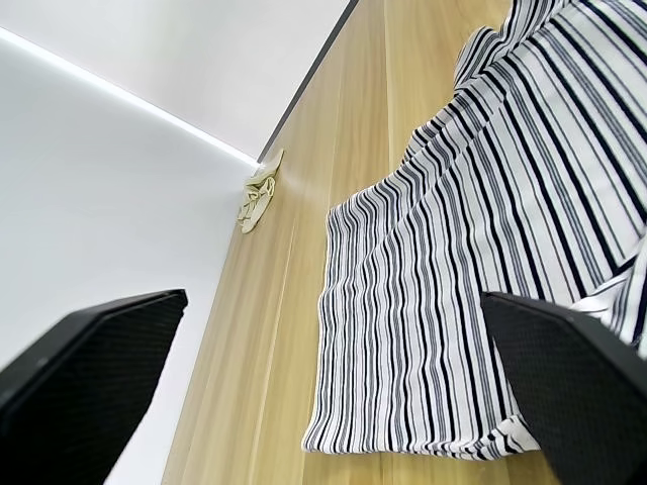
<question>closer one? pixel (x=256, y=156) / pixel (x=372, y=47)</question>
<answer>pixel (x=372, y=47)</answer>
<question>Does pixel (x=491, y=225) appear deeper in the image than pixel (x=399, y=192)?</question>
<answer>nope</answer>
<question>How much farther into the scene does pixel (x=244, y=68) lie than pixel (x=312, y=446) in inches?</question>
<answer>22.1</answer>
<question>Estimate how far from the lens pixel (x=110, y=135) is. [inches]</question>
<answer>32.5</answer>
